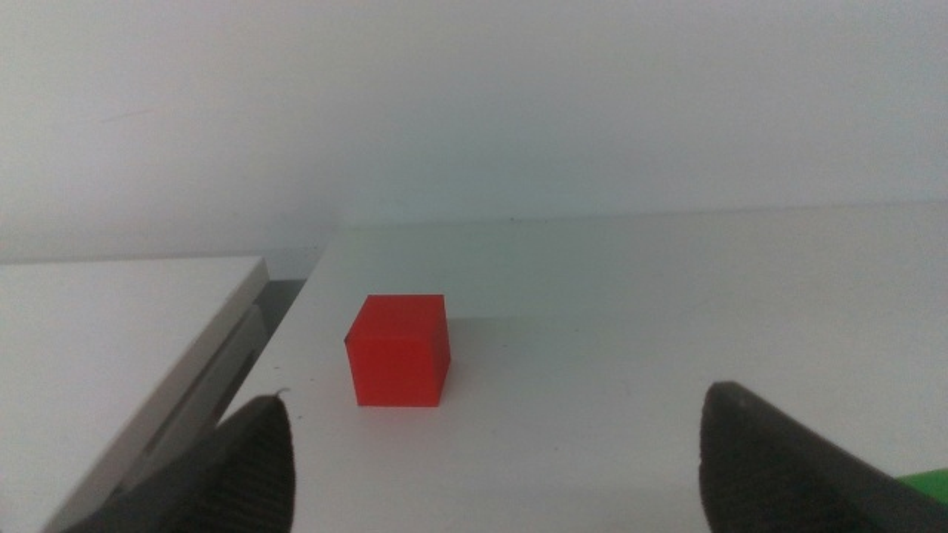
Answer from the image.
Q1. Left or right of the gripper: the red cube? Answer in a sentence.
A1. The lateral correction needed for the red cube is to the left.

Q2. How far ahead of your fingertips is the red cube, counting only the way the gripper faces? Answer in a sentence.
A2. For the fingertips to be even with the red cube, the arm must advance 25.1 centimeters.

